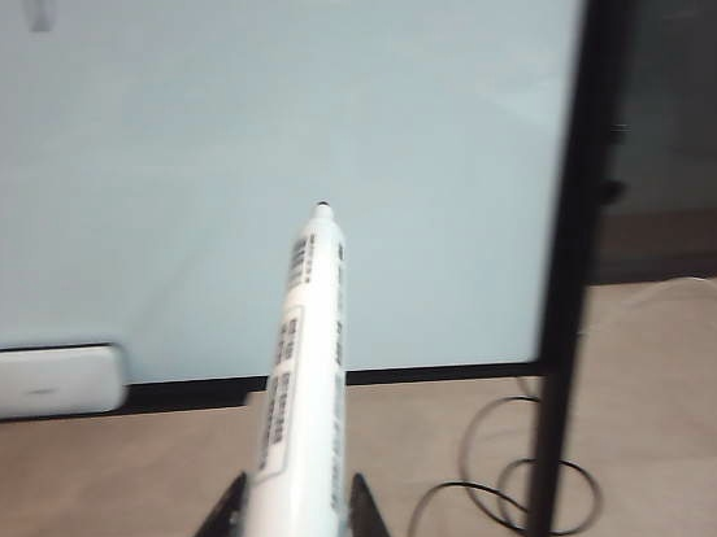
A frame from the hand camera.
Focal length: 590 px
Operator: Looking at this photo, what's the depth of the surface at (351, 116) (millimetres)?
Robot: 476
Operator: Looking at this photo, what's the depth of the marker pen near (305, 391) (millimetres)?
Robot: 105
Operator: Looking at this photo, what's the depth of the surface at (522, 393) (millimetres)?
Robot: 1663
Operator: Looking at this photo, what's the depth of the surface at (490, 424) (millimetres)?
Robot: 1545
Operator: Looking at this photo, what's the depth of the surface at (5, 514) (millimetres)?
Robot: 1338
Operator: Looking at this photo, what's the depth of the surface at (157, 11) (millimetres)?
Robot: 438
